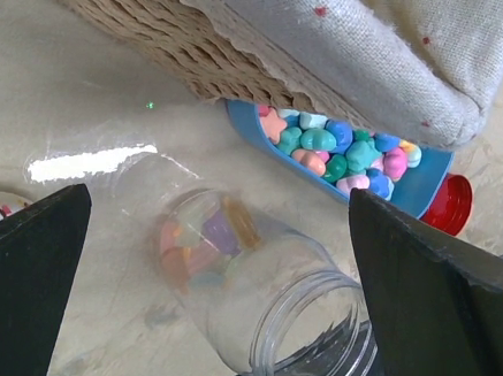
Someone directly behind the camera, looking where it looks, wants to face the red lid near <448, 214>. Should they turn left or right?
Right.
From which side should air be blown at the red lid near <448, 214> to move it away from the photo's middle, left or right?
Left.
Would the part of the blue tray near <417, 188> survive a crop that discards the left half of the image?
Yes.
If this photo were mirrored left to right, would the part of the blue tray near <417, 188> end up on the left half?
Yes.
